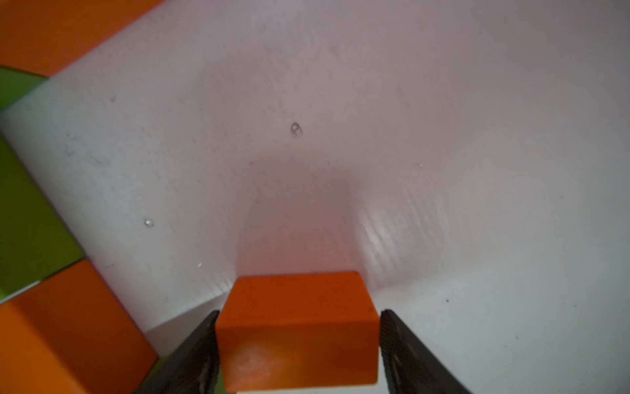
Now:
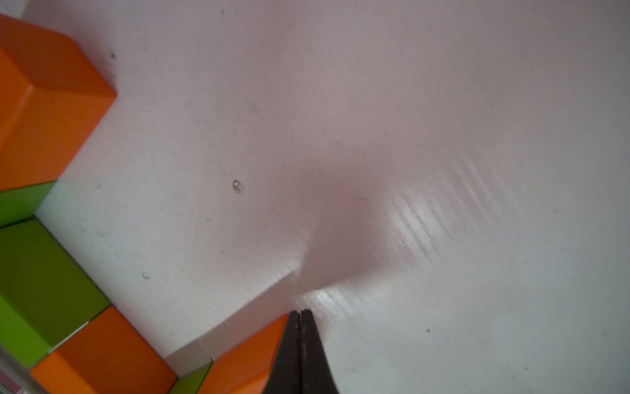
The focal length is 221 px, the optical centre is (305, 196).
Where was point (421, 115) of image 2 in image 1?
[481, 95]
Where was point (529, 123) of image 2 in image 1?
[555, 120]
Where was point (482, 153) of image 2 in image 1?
[520, 138]
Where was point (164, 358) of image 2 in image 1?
[146, 331]
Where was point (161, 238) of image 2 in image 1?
[184, 177]
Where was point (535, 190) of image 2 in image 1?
[549, 177]
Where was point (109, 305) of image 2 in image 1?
[82, 259]
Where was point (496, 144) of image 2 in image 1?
[531, 133]
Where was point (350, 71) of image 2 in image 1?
[432, 39]
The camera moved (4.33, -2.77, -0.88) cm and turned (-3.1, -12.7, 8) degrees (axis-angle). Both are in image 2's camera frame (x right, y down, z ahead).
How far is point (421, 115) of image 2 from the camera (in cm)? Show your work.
In image 1: (481, 95)
Lens distortion: small
With the camera's turn undone = (481, 95) rotated by (3.1, 12.7, -8) degrees = (566, 19)
Shift in x = 566 - 421 = 145 px
Pixels from centre = 566 - 305 = 261 px
Depth = (focal length * move right - pixels from centre * move ahead) / shift = (221 * 4.33 - 261 * (-0.88)) / 145 = (956.93 - (-229.68)) / 145 = 1186.61 / 145 = 8.2 cm
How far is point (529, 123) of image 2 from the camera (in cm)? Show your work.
In image 1: (555, 120)
Lens distortion: small
With the camera's turn undone = (555, 120) rotated by (3.1, 12.7, -8) degrees = (697, 22)
Shift in x = 697 - 529 = 168 px
Pixels from centre = 697 - 305 = 392 px
Depth = (focal length * move right - pixels from centre * move ahead) / shift = (221 * 4.33 - 392 * (-0.88)) / 168 = (956.93 - (-344.96)) / 168 = 1301.89 / 168 = 7.7 cm
